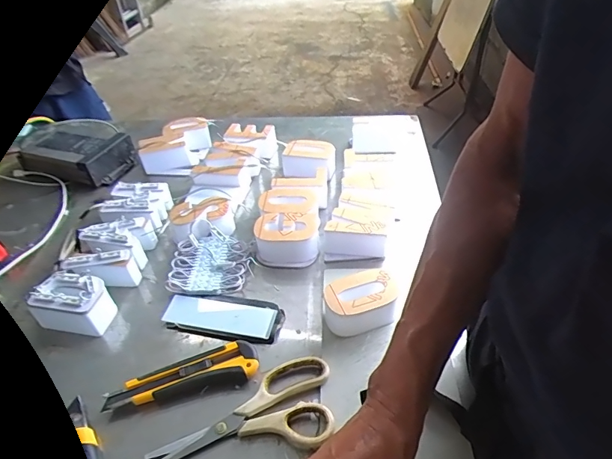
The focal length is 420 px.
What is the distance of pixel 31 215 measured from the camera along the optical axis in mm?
681

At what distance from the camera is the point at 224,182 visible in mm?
675

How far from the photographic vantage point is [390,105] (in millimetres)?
2671

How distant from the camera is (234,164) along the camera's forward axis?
68.8 centimetres

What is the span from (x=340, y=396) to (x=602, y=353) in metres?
0.27

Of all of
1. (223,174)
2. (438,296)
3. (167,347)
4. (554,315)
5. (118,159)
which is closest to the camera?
(554,315)

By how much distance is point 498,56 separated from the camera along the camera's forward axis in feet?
7.35

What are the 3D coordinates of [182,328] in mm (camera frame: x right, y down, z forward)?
(-147, 118, 504)

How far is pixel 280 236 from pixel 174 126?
367 mm

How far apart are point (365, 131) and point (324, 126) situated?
0.12m

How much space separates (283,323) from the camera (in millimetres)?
500

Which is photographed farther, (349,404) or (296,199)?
(296,199)

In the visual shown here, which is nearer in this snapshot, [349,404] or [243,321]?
[349,404]

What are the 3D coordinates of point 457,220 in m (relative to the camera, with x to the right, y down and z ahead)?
(0.125, -0.008, 0.349)

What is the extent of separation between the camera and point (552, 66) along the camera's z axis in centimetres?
24.3

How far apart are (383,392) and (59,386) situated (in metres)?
0.35

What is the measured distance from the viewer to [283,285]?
0.56m

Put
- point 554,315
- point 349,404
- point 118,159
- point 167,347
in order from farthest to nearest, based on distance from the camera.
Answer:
point 118,159 > point 167,347 > point 349,404 > point 554,315

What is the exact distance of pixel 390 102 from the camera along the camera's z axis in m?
2.69

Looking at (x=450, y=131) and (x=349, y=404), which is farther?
(x=450, y=131)

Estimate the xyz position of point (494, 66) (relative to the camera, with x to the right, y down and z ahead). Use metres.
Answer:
(0.984, -0.851, 2.217)

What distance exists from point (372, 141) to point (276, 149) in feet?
0.58

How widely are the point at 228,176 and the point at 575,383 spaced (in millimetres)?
549
